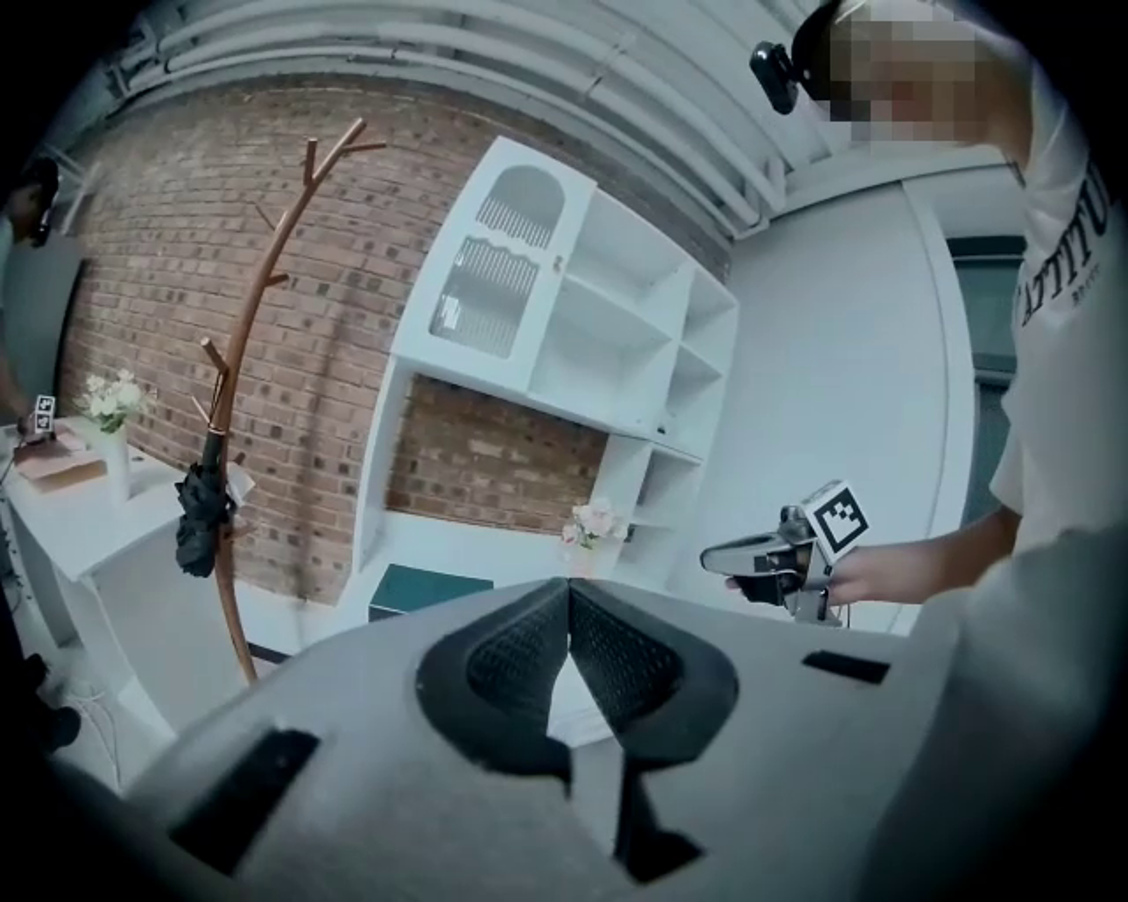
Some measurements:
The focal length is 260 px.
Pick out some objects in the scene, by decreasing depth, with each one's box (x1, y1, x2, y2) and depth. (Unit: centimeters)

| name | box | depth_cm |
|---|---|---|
| white vase | [568, 541, 613, 580] | 80.7 |
| white flower bouquet | [562, 499, 627, 550] | 72.4 |
| white cabinet | [354, 139, 737, 588] | 55.4 |

